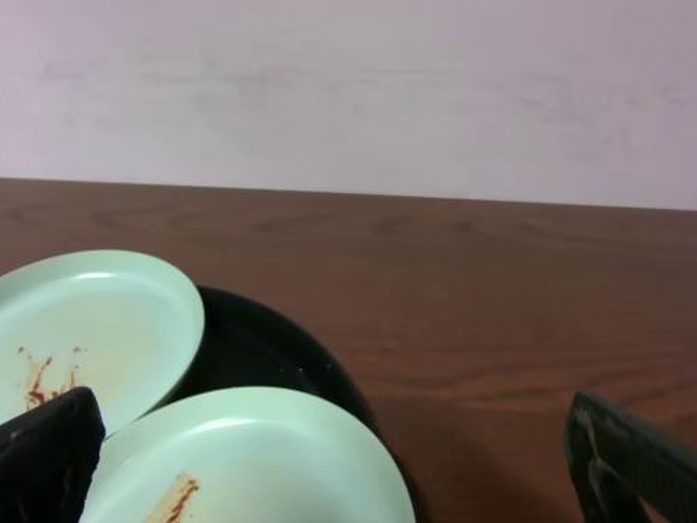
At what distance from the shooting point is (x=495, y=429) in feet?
1.00

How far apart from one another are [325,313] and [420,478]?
0.17 m

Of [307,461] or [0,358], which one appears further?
[0,358]

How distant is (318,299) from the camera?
1.390ft

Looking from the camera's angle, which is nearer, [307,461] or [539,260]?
[307,461]

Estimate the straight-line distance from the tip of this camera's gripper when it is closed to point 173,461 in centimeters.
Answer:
21.3

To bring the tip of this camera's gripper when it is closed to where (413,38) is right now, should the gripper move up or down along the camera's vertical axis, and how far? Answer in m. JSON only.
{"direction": "up", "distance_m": 0.271}

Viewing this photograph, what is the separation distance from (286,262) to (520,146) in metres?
0.30

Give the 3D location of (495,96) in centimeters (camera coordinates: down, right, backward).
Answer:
(-18.2, 16.2, -52.6)

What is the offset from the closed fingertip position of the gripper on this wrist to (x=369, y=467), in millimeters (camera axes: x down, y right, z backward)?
(75, 15, -156)

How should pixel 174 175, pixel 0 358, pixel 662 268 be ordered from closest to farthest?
pixel 0 358
pixel 662 268
pixel 174 175

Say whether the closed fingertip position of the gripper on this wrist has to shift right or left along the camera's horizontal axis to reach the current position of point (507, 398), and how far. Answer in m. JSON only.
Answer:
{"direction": "right", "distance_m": 0.113}

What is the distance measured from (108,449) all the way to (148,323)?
29.6 centimetres

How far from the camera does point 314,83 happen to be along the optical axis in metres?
0.53

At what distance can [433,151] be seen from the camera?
563 mm

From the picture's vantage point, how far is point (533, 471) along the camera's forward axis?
0.911ft

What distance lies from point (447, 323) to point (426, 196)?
0.23 m

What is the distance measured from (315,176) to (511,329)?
30.9cm

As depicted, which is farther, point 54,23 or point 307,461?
point 54,23

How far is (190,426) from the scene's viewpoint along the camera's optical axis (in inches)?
11.01

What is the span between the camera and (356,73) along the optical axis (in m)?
0.52

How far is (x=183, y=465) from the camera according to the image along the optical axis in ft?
0.87

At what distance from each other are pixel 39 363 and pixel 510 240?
0.47m

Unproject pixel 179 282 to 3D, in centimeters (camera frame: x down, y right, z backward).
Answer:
(1.8, -14.2, -38.9)

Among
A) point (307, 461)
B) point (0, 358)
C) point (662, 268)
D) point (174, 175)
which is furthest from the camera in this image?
point (174, 175)

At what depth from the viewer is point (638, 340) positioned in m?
0.39

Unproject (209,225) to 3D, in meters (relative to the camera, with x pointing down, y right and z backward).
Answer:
(-0.042, -0.165, -0.551)
